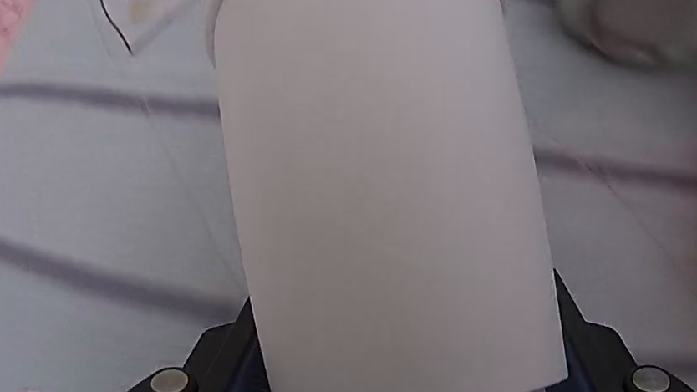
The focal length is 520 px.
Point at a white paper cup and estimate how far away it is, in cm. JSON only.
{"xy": [377, 167], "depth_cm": 8.0}
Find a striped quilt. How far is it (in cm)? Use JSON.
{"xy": [98, 198], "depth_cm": 13.4}
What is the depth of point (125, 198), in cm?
13.4
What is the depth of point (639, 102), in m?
0.160
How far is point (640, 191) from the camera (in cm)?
14.4
